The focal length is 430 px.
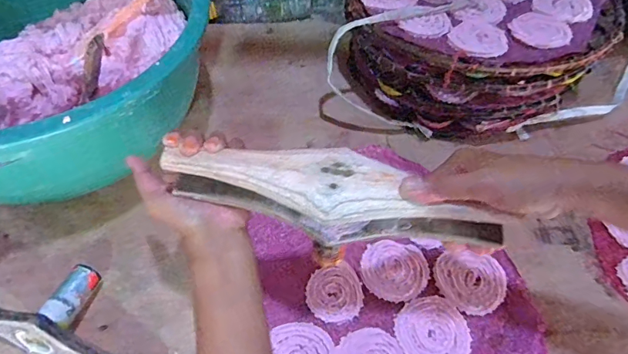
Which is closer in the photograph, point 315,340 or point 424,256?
point 315,340

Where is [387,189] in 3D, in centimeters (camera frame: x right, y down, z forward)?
(5.8, 0.9, 34.1)

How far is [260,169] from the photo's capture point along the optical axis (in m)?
0.354

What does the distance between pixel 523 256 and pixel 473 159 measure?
9.68 inches

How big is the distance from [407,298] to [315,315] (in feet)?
0.358

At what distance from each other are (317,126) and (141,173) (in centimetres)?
31.7

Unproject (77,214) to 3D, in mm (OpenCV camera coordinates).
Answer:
(-318, 49, 575)

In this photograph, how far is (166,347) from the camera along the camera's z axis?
47.9 cm

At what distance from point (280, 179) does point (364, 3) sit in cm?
39.8

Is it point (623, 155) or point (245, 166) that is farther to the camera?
point (623, 155)

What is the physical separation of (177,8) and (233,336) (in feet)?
1.592

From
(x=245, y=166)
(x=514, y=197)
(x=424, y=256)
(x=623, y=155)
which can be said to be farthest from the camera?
(x=623, y=155)

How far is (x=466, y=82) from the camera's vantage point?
0.569 m

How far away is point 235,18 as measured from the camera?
0.913 metres

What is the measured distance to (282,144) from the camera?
0.643m

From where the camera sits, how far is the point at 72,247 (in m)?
0.545

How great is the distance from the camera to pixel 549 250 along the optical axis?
21.92 inches

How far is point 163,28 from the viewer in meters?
0.599

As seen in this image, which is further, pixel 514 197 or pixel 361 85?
pixel 361 85

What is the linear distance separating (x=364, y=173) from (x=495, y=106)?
1.057 ft

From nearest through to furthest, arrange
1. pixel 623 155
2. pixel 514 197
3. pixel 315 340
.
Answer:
pixel 514 197
pixel 315 340
pixel 623 155

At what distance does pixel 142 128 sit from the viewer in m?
0.502

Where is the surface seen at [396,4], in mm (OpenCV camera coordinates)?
(122, -257, 636)
